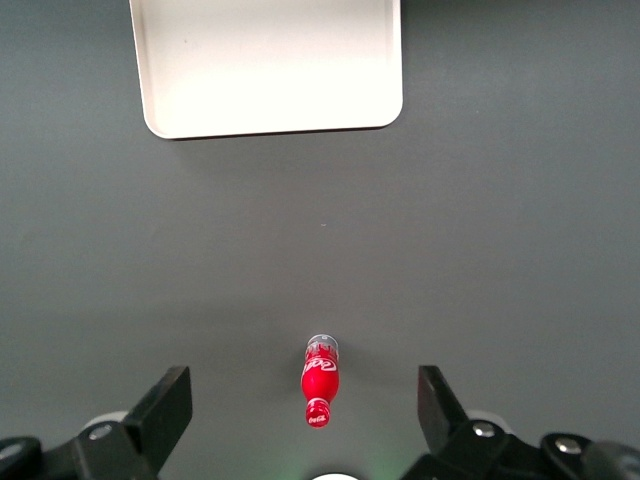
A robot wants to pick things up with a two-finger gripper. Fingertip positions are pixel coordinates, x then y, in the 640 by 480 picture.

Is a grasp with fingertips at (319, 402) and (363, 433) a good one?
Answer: No

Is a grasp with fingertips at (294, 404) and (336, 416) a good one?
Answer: Yes

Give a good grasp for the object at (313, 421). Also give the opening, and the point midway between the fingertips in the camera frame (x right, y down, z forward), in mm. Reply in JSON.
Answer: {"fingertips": [[296, 386], [343, 416]], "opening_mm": 72, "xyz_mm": [-6, 202, 482]}

